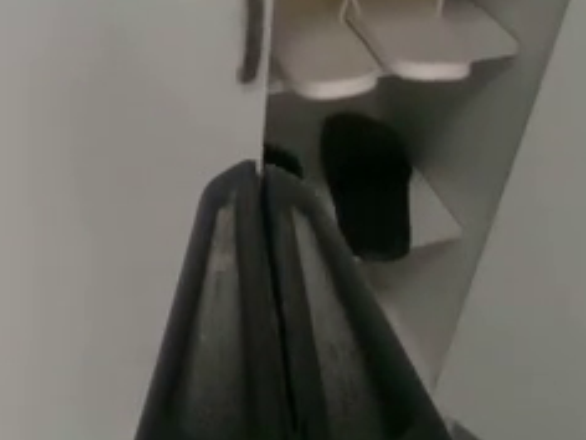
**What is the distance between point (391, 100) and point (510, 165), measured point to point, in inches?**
Around 8 in, point to point.

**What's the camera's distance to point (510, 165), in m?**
Around 0.69 m.

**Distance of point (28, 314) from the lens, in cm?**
Close to 54 cm.

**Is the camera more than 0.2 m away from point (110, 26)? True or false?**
true

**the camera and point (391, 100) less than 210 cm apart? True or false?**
true

